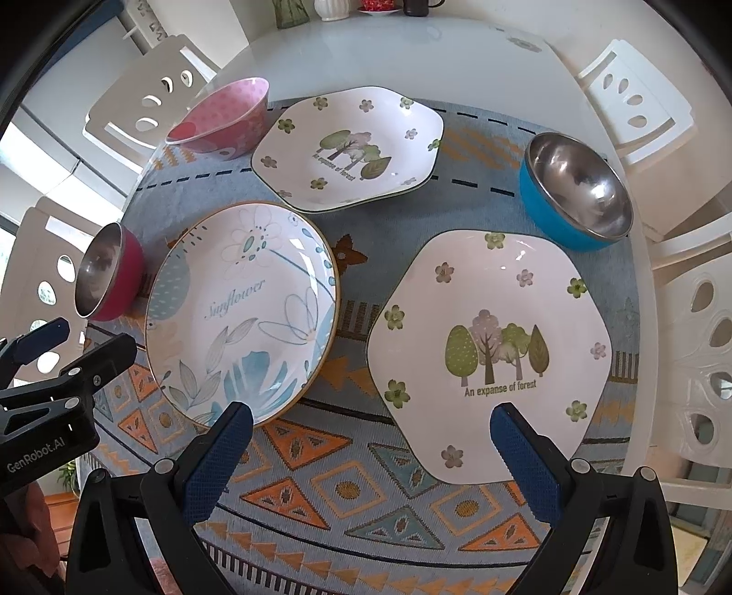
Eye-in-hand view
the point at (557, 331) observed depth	7.6 inches.
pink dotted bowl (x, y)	(222, 119)
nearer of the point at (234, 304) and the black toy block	Not in this picture.
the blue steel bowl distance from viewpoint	7.7 inches.
